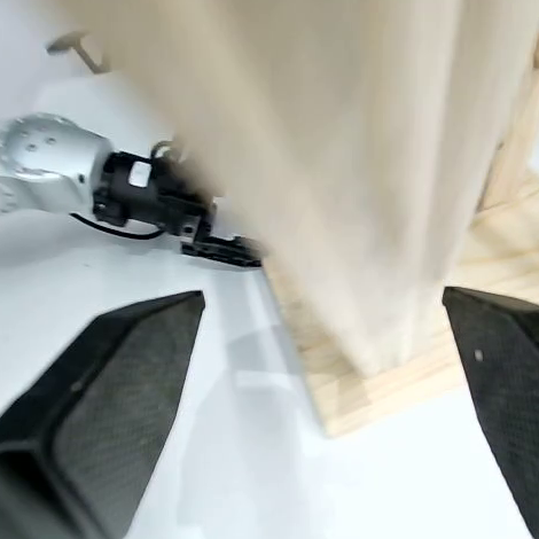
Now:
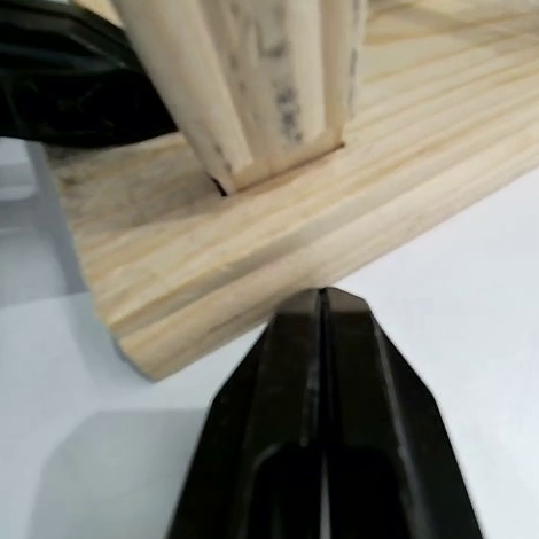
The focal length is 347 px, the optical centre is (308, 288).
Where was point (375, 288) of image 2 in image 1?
[310, 414]
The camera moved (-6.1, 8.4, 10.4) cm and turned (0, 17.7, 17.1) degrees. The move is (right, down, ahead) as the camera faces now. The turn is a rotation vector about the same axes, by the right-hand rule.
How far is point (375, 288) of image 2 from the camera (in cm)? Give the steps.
In image 1: (310, 414)
Lens distortion: small
With the camera's turn undone = (310, 414) rotated by (0, -17.7, -17.1) degrees = (240, 428)
Parallax in y = 428 − 288 = 140 px
Pixels from centre = 428 − 288 = 140 px
Depth = (focal length × move down − pixels from centre × move ahead) ÷ parallax = (347 × 8.4 − 140 × 10.4) ÷ 140 = (2914.8 − 1456) ÷ 140 = 1458.8 ÷ 140 = 10.4 cm
